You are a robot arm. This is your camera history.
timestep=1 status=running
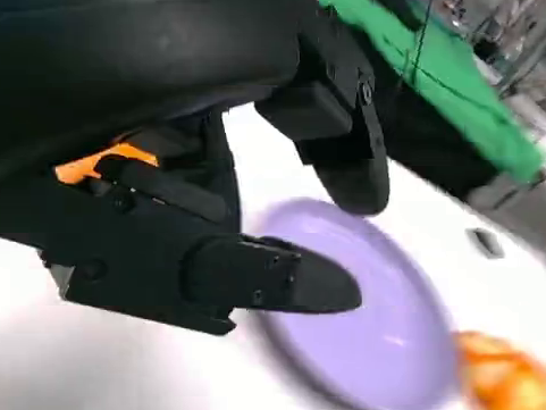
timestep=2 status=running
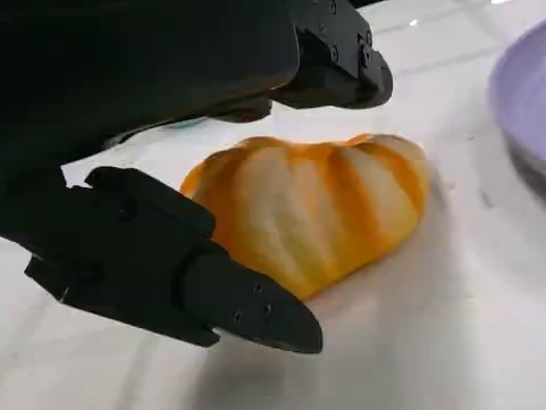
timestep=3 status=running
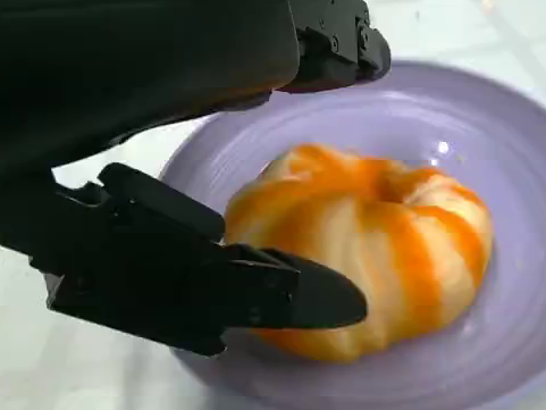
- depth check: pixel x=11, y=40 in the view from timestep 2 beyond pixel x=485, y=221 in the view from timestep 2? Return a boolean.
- False
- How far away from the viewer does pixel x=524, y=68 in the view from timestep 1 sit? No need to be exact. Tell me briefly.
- Around 1233 mm.
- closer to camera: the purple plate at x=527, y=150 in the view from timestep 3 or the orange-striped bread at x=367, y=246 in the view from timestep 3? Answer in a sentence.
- The orange-striped bread is nearer.
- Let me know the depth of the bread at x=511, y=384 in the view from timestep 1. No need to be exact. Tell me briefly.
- Around 359 mm.
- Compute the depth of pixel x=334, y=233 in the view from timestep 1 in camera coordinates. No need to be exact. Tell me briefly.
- 412 mm.
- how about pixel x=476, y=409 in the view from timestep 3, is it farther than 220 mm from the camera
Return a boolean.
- False
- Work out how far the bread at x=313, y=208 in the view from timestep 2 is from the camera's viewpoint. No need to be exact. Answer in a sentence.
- It's about 149 mm away.
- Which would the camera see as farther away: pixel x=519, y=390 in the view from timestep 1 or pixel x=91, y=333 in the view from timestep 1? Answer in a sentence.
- Pixel x=519, y=390 in the view from timestep 1 is farther.
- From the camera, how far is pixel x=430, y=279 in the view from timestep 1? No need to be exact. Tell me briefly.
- Estimated at 470 mm.
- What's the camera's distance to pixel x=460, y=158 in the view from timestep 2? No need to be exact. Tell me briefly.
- Estimated at 195 mm.
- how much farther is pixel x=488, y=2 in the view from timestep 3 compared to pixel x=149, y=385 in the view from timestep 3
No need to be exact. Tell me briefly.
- Approximately 131 mm.
